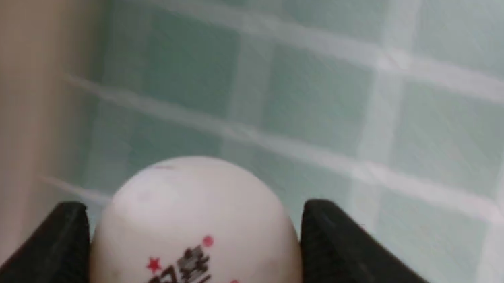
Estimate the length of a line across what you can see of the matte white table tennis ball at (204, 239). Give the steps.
Physical span ≈ 3.7 cm
Endpoints: (93, 239), (297, 239)
Span in the image = 297 - 93 = 204 px
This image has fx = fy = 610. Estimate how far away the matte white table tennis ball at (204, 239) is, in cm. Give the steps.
Depth = focal length · physical span / span in the image = 610 · 3.7 / 204 = 11.1 cm
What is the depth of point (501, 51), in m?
0.194
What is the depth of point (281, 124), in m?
0.204
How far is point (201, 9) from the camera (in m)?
0.202
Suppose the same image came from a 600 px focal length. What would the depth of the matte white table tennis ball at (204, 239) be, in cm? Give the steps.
Depth = focal length · physical span / span in the image = 600 · 3.7 / 204 = 10.9 cm
